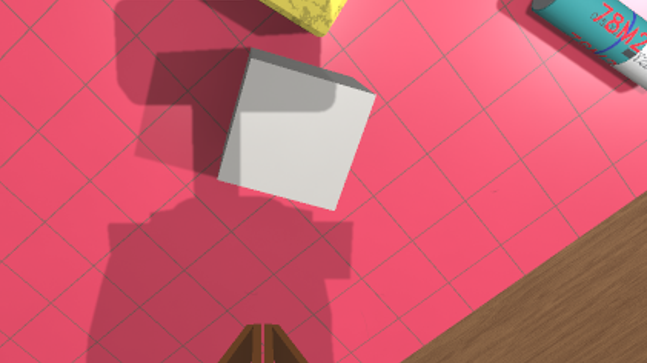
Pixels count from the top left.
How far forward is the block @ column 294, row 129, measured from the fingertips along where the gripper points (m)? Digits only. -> 0.096
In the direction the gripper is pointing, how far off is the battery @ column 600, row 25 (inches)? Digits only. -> 5.0
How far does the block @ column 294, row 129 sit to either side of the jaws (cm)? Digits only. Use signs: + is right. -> 1.2
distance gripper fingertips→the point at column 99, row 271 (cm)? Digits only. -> 17.6
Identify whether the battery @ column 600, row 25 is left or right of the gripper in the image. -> right
